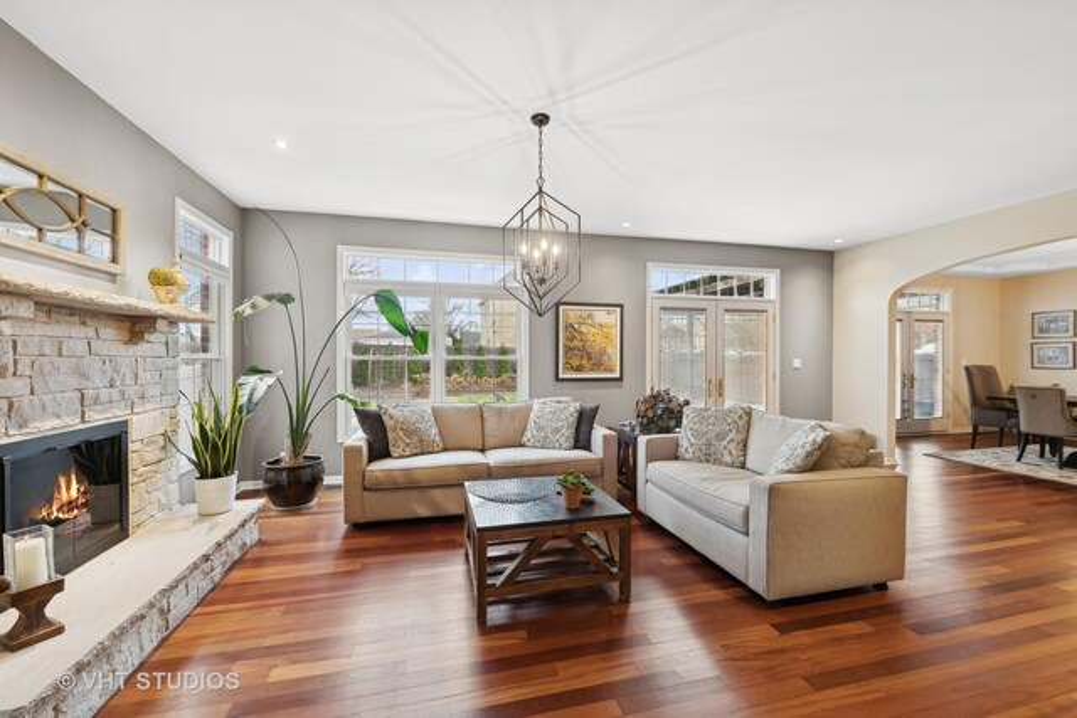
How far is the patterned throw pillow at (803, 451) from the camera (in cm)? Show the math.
Endpoints: (818, 423), (776, 475)
Real size: about 36.9 cm
Apparent size = sqrt((818 - 776)^2 + (475 - 423)^2) = 67 px
Focal length: about 470 px
Distance = focal length * real size / apparent size = 470 * 36.9 / 67 = 258.9 cm
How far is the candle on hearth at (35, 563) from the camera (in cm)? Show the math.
Endpoints: (27, 535), (27, 589)
Real size: about 19.0 cm
Apparent size = 589 - 535 = 54 px
Distance = focal length * real size / apparent size = 470 * 19.0 / 54 = 165.4 cm
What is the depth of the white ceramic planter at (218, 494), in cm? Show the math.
Endpoints: (216, 477), (216, 515)
Real size: about 23.6 cm
Apparent size = 515 - 477 = 38 px
Distance = focal length * real size / apparent size = 470 * 23.6 / 38 = 291.9 cm
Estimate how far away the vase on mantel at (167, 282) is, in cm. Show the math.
Endpoints: (158, 266), (177, 303)
Real size: about 24.9 cm
Apparent size = sqrt((177 - 158)^2 + (303 - 266)^2) = 42 px
Distance = focal length * real size / apparent size = 470 * 24.9 / 42 = 278.6 cm
